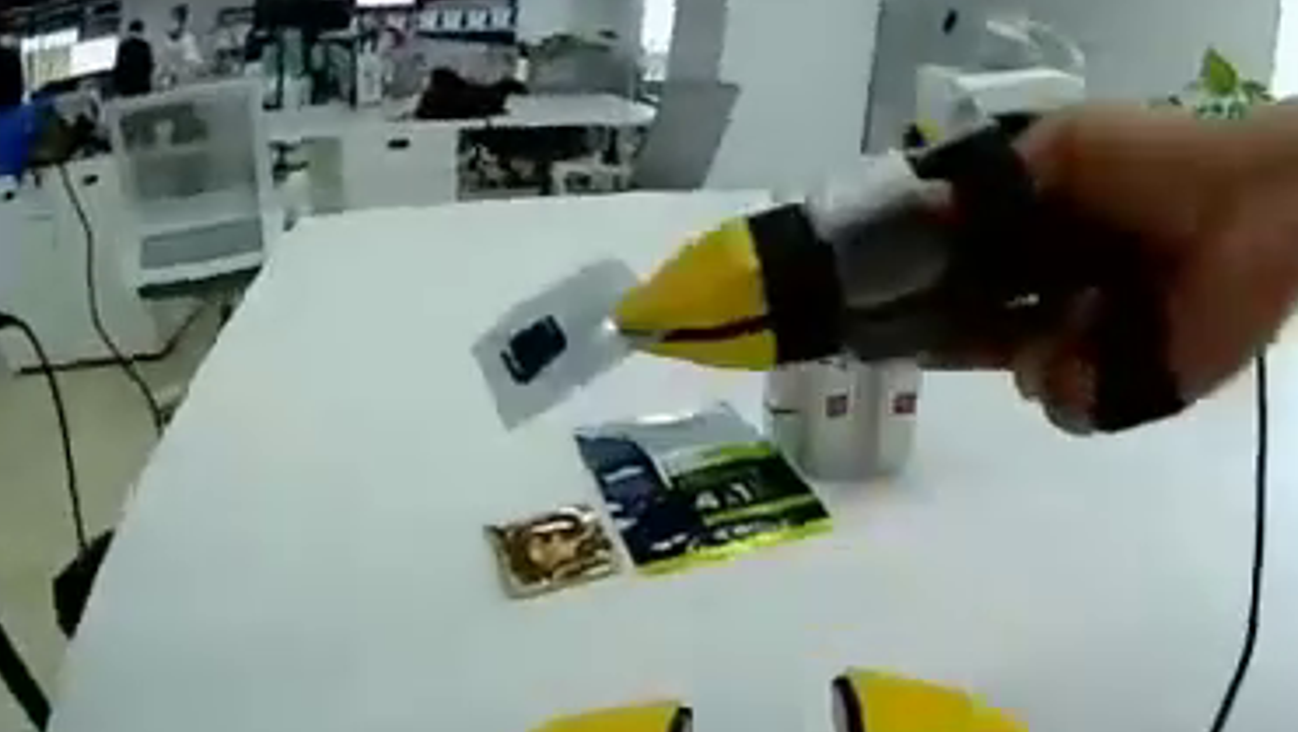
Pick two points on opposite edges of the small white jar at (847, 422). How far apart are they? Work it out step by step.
True size: about 8.9 cm
Edge pixels: (771, 422), (914, 422)
Size in pixels = 914 - 771 = 143 px
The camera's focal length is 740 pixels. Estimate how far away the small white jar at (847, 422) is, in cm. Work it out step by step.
Depth = focal length * true size / size in pixels = 740 * 8.9 / 143 = 46.1 cm
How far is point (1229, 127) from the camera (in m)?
0.179
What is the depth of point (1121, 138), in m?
0.192
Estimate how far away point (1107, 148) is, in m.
0.194
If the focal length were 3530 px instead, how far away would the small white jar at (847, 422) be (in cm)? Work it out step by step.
Depth = focal length * true size / size in pixels = 3530 * 8.9 / 143 = 219.7 cm
